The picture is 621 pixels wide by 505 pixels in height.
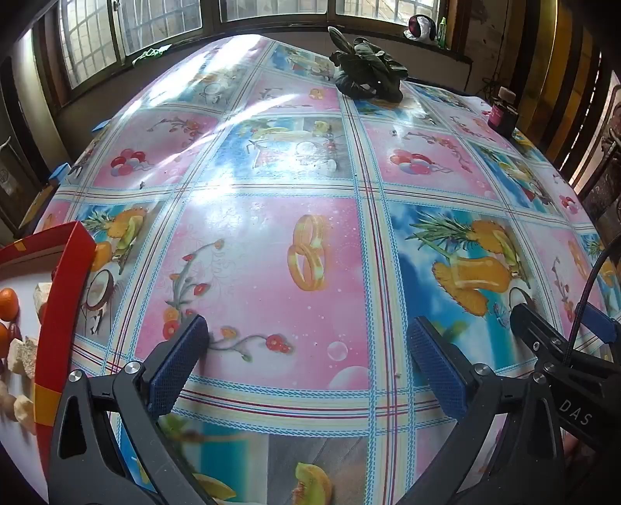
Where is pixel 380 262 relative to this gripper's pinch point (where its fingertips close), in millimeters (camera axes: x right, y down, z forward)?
(43, -30, 5)

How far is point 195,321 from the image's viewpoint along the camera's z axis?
99 mm

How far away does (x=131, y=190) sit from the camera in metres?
0.182

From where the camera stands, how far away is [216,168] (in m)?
0.190

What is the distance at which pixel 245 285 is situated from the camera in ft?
0.415

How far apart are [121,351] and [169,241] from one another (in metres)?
0.081

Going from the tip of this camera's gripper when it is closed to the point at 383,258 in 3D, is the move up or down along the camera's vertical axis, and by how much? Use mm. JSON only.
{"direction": "up", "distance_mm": 32}

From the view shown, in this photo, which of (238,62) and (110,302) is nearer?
(110,302)

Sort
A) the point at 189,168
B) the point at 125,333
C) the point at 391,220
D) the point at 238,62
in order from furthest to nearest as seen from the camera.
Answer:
1. the point at 238,62
2. the point at 189,168
3. the point at 391,220
4. the point at 125,333

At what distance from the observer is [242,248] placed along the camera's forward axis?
14.1 cm

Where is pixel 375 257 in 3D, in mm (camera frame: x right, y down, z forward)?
(40, 2, 137)

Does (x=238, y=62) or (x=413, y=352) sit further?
(x=238, y=62)

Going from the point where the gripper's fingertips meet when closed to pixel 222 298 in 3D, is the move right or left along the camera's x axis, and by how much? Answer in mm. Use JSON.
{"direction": "left", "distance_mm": 46}

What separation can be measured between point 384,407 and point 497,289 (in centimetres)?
11.0

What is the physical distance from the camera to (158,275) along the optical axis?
12.9 cm

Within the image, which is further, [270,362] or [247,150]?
[247,150]

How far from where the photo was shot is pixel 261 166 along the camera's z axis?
0.618 ft

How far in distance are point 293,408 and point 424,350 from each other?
0.063 metres

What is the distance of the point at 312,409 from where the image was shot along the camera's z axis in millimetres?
90

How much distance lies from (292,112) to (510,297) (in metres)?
0.293

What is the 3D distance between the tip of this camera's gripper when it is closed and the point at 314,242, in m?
0.044

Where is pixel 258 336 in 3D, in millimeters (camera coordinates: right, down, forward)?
(-24, 40, 111)

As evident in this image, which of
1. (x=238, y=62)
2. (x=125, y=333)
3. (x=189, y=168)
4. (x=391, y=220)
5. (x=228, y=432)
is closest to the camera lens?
(x=228, y=432)

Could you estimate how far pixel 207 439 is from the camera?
0.079 meters

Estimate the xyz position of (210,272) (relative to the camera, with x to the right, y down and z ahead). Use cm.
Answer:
(-5.7, 1.1, 13.1)

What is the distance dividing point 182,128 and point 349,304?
26.4cm

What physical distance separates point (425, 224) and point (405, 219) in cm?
1.6
